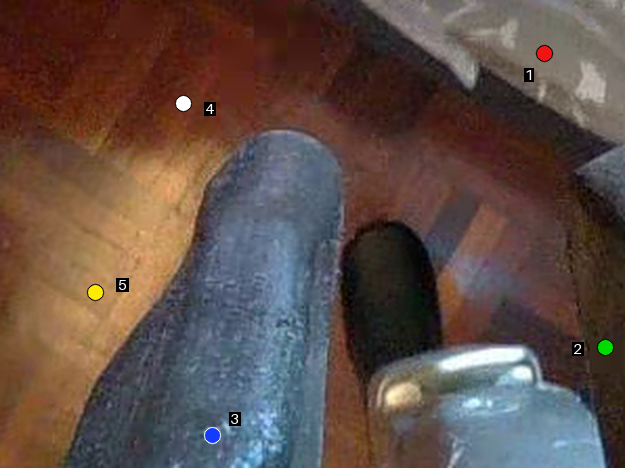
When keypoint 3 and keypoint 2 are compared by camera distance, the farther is keypoint 2.
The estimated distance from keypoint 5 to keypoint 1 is 44.6 cm.
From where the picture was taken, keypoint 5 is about 68.4 cm away.
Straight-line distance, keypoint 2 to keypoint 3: 4.9 cm.
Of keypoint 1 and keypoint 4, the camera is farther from keypoint 4.
